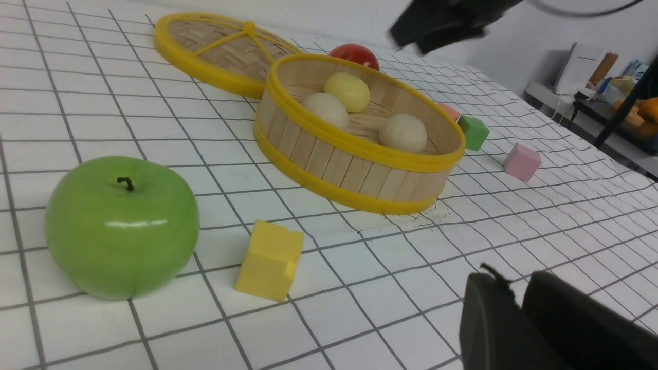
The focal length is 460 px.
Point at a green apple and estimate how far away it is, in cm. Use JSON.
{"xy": [122, 211], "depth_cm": 23.5}
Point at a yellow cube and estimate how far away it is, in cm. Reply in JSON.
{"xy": [266, 276], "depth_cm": 29.8}
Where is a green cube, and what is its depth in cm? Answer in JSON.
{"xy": [476, 131], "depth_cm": 63.7}
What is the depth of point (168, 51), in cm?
52.4
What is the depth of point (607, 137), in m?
1.120
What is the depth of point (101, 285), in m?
0.245
